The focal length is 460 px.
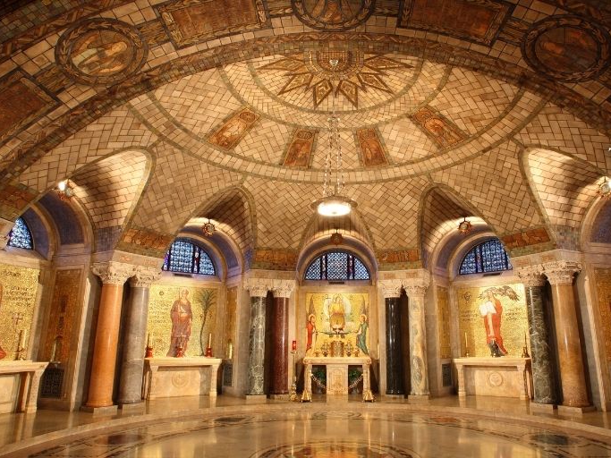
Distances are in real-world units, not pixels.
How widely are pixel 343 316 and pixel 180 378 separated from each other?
588 cm

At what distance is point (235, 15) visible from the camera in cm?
642

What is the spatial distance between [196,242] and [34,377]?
6495 mm

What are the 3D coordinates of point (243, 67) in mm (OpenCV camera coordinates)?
(-1223, -3255, 9409)

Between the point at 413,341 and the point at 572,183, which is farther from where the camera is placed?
the point at 413,341

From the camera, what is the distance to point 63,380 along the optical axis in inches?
473

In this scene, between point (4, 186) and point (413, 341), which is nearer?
point (4, 186)

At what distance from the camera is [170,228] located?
13.0 meters

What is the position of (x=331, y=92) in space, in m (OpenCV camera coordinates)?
(0.60, -3.08, 10.38)

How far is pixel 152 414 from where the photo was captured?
11207 millimetres

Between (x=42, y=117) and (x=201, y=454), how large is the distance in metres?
6.00

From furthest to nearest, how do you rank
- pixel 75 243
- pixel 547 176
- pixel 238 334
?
pixel 238 334 > pixel 75 243 > pixel 547 176

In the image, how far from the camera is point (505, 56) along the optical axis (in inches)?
262

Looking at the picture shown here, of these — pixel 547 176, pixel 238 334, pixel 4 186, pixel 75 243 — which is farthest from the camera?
pixel 238 334

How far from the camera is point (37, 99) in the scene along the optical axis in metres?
7.30

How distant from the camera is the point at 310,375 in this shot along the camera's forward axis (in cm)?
1516

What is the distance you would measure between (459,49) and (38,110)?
6534mm

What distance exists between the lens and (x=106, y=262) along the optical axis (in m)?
12.4

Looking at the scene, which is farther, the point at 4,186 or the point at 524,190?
the point at 524,190

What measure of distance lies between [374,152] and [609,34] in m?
6.99

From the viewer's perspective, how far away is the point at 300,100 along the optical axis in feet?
34.8

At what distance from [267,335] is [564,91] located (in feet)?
37.4

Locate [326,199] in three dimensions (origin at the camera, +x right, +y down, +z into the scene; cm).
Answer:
(42, -57, 907)
